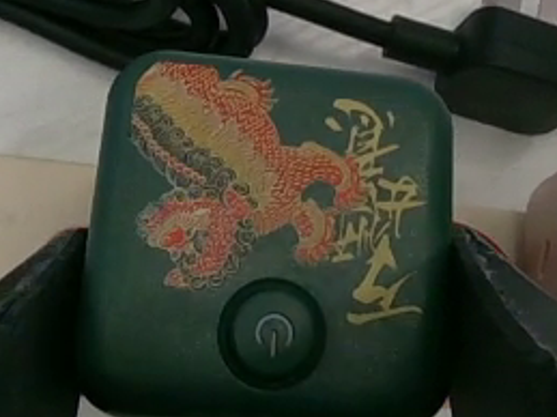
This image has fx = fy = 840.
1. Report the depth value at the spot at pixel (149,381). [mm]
123 mm
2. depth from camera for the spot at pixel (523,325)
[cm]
10.1 cm
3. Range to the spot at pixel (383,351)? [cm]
12.5 cm
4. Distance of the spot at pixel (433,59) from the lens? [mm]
207 mm
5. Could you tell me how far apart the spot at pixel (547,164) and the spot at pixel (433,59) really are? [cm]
4.9 cm
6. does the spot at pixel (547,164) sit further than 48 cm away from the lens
No
